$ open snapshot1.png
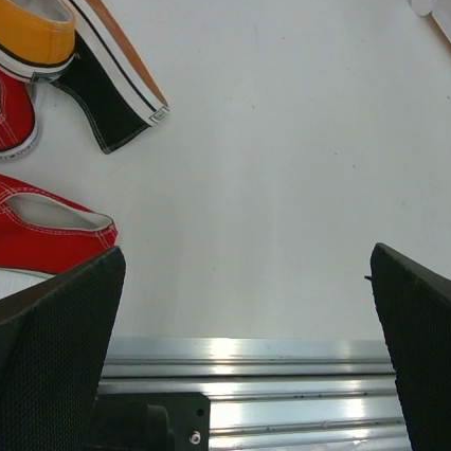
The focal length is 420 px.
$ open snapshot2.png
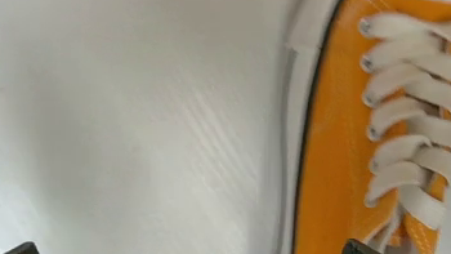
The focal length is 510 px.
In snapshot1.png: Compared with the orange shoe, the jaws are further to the right in the image.
